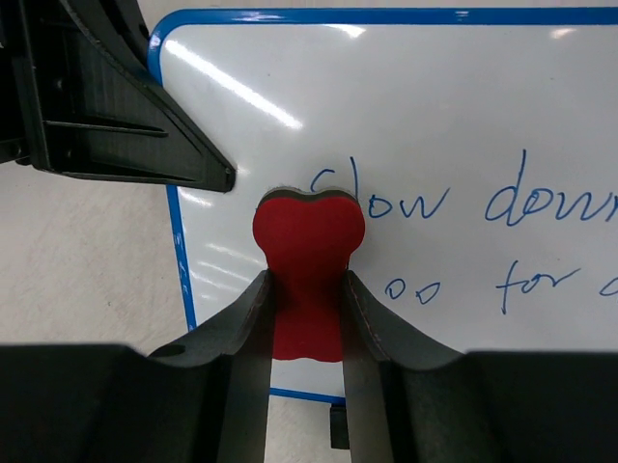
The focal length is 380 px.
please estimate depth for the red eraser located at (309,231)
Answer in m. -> I'd say 0.130 m.
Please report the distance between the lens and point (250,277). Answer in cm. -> It's 20.4 cm away.
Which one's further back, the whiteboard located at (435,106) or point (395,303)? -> Point (395,303) is the more distant one.
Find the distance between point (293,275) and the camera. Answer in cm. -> Depth: 13.9 cm.
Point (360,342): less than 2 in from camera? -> No
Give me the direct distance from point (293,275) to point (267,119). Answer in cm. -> 7.4 cm or so.
